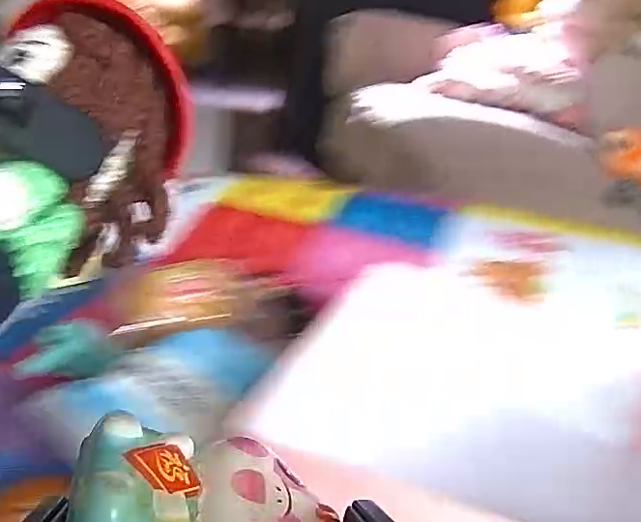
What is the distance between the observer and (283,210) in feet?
2.016

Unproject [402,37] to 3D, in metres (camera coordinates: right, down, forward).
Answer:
(0.280, -0.723, 2.260)

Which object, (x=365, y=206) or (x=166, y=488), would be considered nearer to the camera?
(x=166, y=488)

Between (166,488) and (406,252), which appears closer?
(166,488)

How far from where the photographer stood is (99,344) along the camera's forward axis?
0.383 meters

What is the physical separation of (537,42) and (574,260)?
1.758 metres

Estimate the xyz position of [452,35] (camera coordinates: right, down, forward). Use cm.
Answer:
(44.2, -72.9, 223.8)

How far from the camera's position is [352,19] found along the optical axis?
2.276 m

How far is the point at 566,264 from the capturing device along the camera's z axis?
22.64 inches

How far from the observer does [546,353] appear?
15.10 inches

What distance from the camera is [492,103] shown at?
196.8 cm

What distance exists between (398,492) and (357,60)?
2124mm

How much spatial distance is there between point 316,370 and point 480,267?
28.0cm

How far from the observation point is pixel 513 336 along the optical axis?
15.53 inches

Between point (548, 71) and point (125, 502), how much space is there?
6.859ft

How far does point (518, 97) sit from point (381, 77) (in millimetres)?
463

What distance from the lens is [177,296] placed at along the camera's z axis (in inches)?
16.28

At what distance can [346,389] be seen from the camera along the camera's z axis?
0.313 m

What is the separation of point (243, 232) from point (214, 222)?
0.030 meters

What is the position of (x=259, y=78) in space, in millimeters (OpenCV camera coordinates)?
(-327, -1046, 4048)
